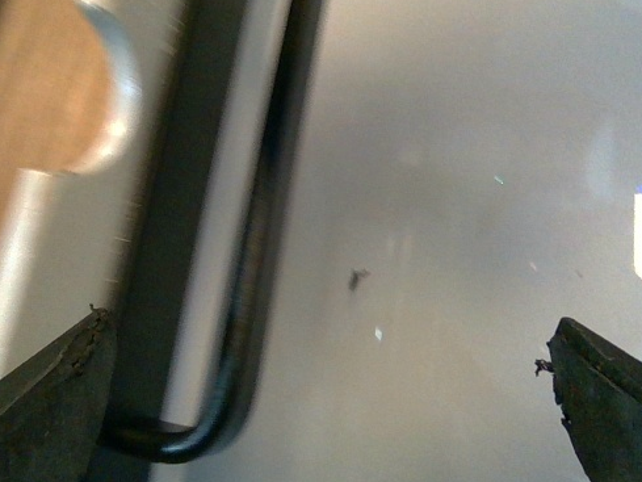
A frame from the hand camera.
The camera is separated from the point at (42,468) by 0.075 meters.
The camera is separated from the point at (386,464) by 0.277 meters.
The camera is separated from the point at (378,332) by 0.295 meters.
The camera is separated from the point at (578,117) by 0.289 meters.
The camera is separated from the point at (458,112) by 0.314 meters.
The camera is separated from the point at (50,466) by 0.078 meters.
